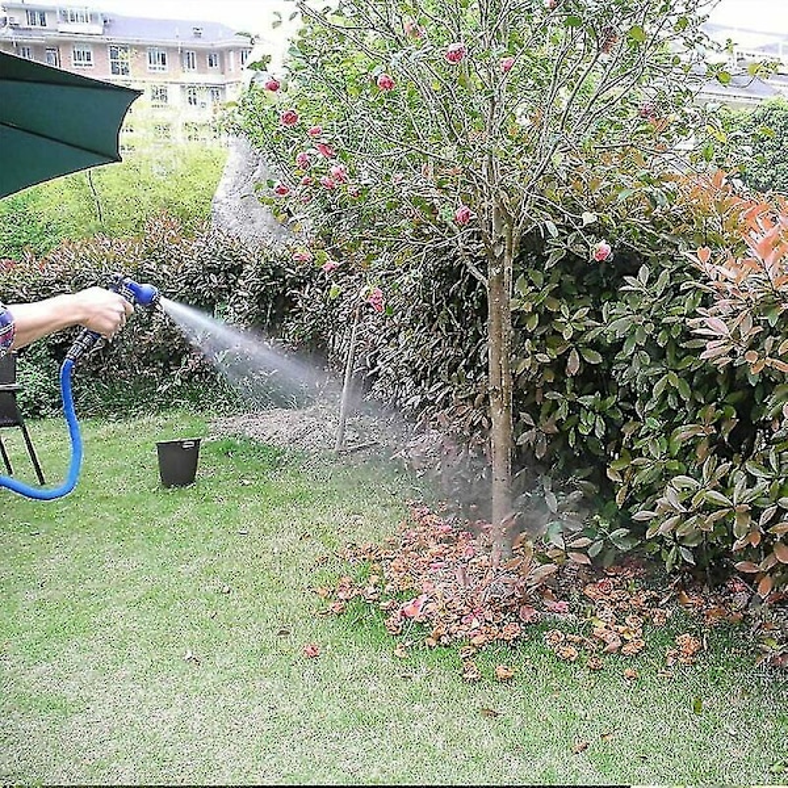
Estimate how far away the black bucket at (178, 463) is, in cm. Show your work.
Edge pixels: (179, 439), (179, 487)
Actual size ≈ 19.5 cm
Apparent size = 487 − 439 = 48 px
Focal length ≈ 830 px
Distance from the camera = focal length × actual size ÷ apparent size = 830 × 19.5 ÷ 48 = 337.2 cm
